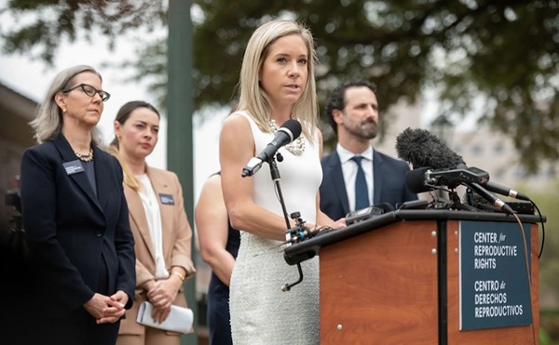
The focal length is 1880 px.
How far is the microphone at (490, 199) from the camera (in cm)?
707.8
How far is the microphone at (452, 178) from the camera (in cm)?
711.7
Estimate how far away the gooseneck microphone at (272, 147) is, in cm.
734.4
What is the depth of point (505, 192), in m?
7.402
